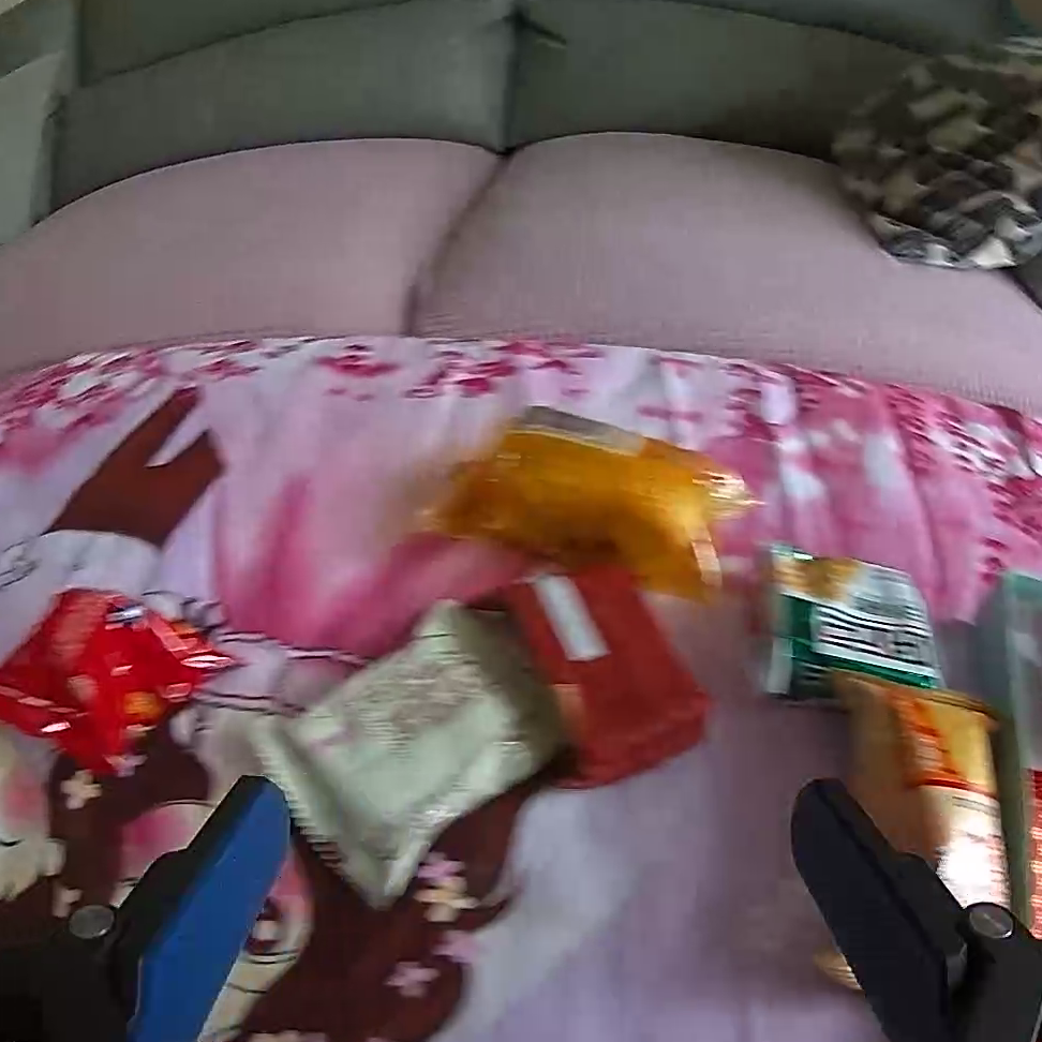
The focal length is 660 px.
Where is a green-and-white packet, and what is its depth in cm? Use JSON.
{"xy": [850, 634], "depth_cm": 19.6}
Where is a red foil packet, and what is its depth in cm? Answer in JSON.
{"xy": [94, 676], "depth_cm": 15.9}
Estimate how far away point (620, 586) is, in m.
0.210
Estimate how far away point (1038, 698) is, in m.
0.188
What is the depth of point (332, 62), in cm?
63.6
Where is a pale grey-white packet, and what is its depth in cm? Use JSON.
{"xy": [411, 735], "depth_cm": 18.5}
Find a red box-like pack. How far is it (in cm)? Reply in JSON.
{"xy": [614, 671], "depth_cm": 19.3}
